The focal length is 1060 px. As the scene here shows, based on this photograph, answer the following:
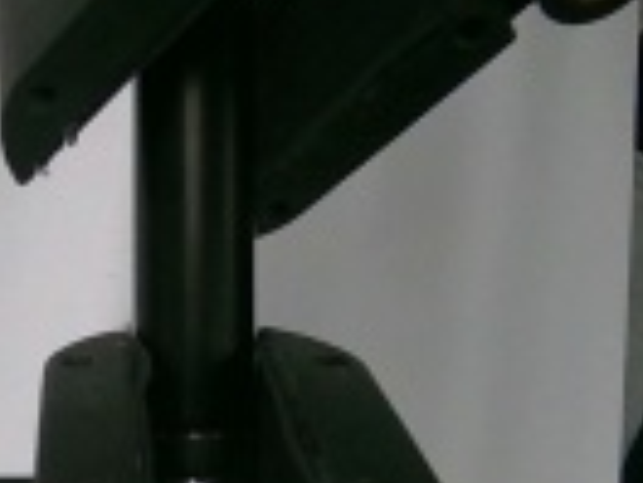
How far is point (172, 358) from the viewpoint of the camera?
0.10 metres

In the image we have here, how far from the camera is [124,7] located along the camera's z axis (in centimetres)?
7.7

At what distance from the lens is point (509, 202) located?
24.4cm

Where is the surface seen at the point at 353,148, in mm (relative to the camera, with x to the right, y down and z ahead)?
(2, -8, 99)

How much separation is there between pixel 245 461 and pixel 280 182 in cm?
2.6

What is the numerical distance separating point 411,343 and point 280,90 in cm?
13.7

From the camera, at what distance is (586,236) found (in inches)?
9.72

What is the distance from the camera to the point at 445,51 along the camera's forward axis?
0.10 m

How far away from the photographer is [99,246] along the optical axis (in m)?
0.21

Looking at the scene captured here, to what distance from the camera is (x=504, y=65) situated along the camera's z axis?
254 mm

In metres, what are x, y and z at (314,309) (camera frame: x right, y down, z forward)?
(-0.002, 0.014, 0.223)

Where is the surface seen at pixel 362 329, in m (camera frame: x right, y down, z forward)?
(0.008, 0.018, 0.225)

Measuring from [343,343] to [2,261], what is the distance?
0.235 ft

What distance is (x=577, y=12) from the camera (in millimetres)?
108

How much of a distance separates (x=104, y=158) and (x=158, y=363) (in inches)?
5.07

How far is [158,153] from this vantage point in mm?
94
